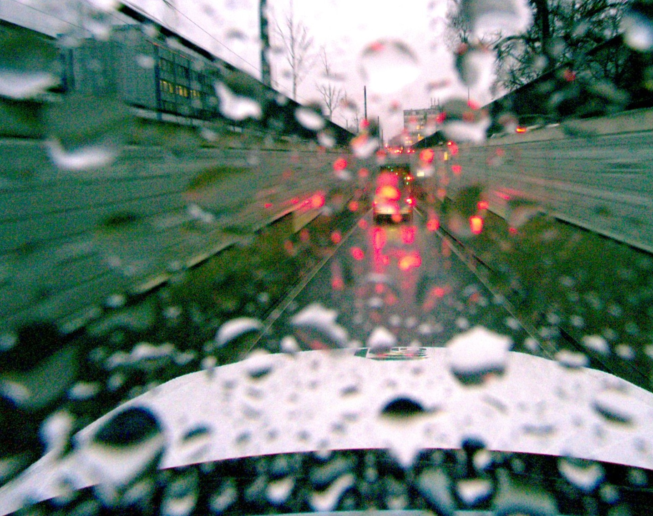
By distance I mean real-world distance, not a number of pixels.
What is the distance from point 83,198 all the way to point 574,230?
6137 mm

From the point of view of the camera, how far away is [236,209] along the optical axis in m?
6.23

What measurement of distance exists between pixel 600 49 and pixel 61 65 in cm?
612

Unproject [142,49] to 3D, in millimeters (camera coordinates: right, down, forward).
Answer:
(-1775, -2016, 4283)

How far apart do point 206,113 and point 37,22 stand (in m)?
2.73

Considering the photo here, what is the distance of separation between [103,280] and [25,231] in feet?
2.88

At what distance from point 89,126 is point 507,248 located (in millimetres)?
8892

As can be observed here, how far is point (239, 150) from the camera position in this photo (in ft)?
20.8

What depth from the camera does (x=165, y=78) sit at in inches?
187

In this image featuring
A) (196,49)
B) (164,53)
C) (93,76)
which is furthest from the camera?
(196,49)

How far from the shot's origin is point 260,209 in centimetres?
728

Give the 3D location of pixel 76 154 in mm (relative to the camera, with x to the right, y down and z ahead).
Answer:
(-1686, -727, 3200)

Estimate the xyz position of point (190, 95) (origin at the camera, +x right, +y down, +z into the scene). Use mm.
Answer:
(-1590, -1911, 5235)

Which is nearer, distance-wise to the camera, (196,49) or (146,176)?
(146,176)

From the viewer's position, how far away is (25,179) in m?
2.80

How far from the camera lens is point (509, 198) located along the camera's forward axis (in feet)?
31.2

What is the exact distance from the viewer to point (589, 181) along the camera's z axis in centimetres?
551

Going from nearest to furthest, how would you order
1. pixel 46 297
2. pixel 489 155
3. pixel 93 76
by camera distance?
pixel 46 297 → pixel 93 76 → pixel 489 155

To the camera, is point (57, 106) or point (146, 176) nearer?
point (57, 106)

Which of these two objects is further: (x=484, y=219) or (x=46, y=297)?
(x=484, y=219)

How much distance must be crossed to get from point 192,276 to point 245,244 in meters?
1.69

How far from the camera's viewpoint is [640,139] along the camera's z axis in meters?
4.22

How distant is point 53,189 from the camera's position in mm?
3002
